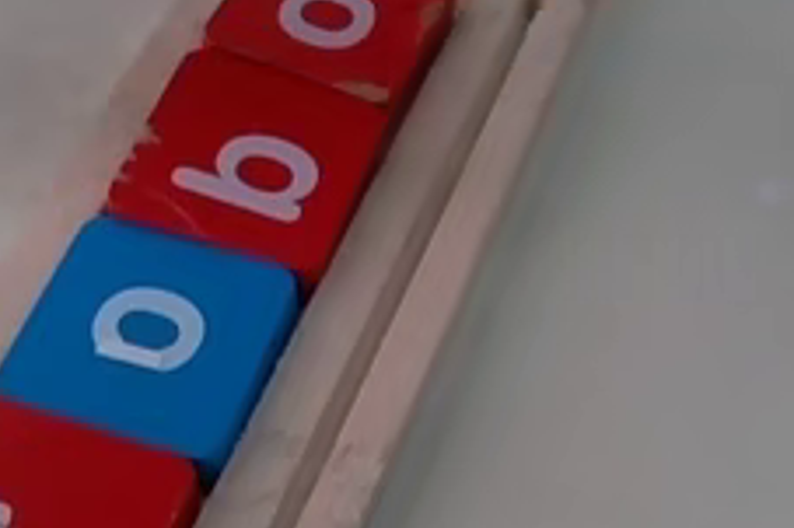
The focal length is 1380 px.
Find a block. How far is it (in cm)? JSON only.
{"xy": [148, 340], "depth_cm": 18.4}
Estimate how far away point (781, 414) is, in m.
0.192
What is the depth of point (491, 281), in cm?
20.5
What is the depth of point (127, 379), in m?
0.180
